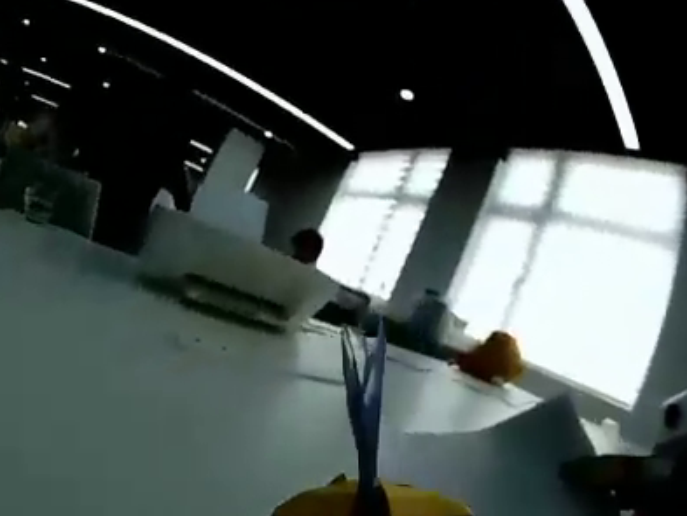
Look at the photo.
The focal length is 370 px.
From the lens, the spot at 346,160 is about 5283 millimeters away.
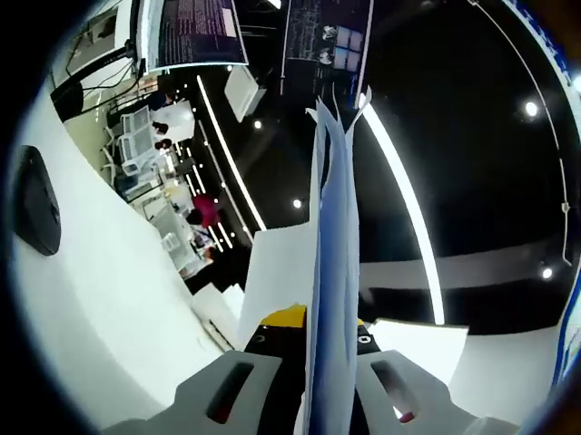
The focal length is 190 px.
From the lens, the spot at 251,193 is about 4434 millimeters away.
